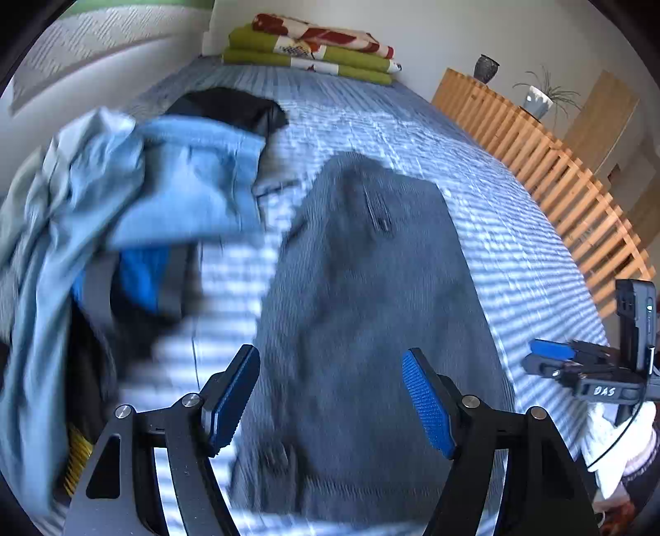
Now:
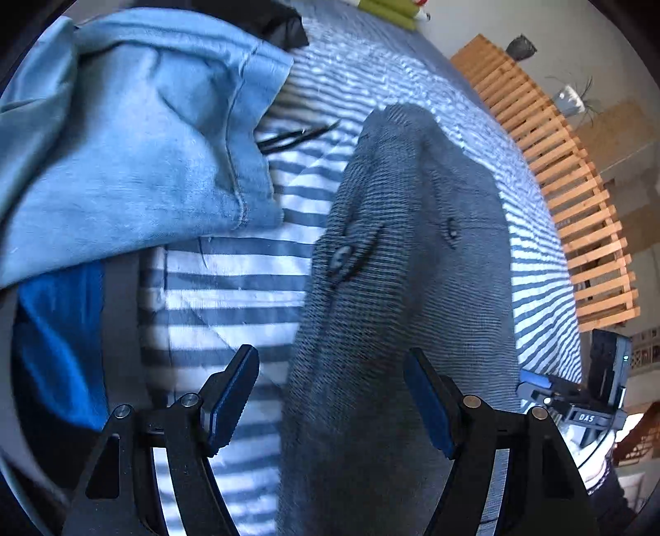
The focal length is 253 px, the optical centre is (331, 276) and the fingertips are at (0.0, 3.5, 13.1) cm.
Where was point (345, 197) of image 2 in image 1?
[297, 216]
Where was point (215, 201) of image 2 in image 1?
[226, 219]
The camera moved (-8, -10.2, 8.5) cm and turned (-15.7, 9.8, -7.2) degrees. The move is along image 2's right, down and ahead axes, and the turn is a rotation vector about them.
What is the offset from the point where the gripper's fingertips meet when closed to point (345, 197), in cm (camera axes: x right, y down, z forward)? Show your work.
Match in image 1: (297, 216)
Lens distortion: small
Without the rotation = (297, 216) rotated by (15.7, -9.8, 7.2) degrees = (258, 124)
Parallax in x = 258 − 345 = -87 px
Pixels from centre = 258 − 331 = -73 px
Depth = (focal length × move right − pixels from centre × move ahead) / parallax = (253 × (-8) − (-73) × 8.5) / (-87) = (-2024 − (-620.5)) / (-87) = -1403.5 / (-87) = 16.1 cm
Right of the camera ≈ 1.0 cm
Down from the camera ≈ -5.2 cm
Offset = (right, down, depth) − fingertips = (1.0, -5.2, 16.1) − (0.0, 3.5, 13.1) = (1.0, -8.7, 3.0) cm
Between the fingers? no
